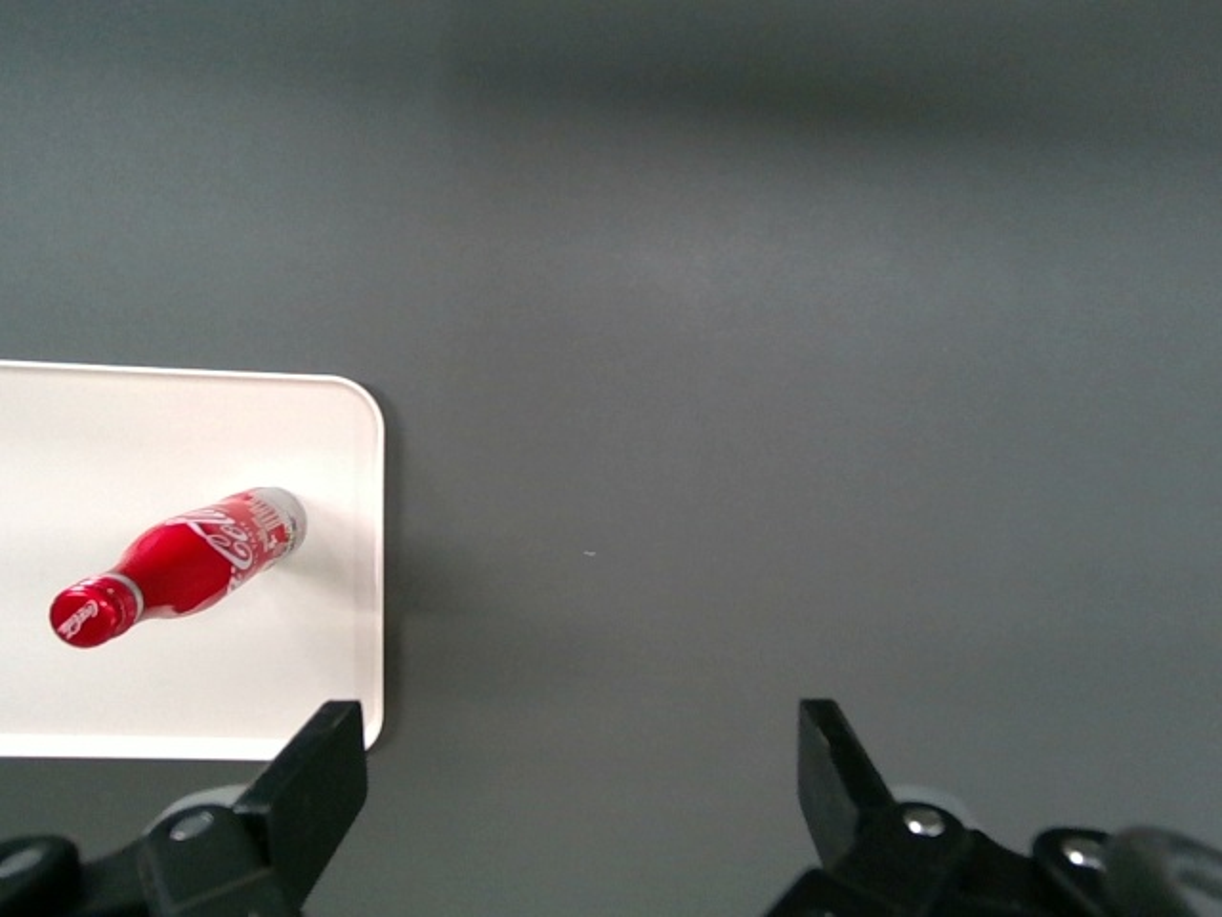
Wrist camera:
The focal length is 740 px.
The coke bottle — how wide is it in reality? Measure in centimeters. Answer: 4.9 centimetres.
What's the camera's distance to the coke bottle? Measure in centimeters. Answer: 36.3 centimetres.
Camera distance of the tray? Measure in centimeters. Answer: 48.3 centimetres.
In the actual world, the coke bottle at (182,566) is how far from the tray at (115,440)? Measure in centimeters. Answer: 17.9 centimetres.
